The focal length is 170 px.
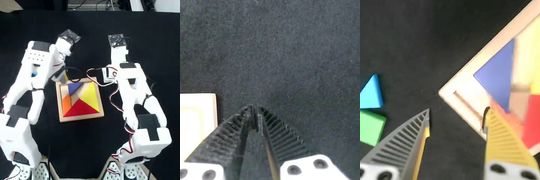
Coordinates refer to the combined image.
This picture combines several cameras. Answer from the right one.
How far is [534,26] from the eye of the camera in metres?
0.142

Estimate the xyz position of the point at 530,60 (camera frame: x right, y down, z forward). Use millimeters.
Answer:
(69, -25, 152)

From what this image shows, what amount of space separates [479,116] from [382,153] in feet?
0.358

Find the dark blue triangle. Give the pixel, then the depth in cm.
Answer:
(499,75), 15.6 cm

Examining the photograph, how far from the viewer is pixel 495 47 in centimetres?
14.7

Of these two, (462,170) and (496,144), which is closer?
(496,144)

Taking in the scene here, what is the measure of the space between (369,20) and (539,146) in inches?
7.94

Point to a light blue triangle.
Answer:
(367, 95)

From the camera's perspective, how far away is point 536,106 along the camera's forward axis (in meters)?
0.162

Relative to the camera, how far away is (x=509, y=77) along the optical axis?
0.157 meters

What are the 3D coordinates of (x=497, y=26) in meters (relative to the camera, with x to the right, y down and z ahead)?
(0.040, -0.054, 0.147)

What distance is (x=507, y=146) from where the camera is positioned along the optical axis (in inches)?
3.59

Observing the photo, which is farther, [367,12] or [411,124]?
[367,12]

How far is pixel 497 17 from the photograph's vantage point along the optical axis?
144 millimetres

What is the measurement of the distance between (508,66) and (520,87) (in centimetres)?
2.3

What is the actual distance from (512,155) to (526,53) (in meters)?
0.097

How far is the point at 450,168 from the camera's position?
204 millimetres

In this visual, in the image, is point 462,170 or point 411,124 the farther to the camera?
point 462,170

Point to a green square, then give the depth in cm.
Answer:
[366,127], 17.8 cm

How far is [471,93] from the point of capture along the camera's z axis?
0.536ft
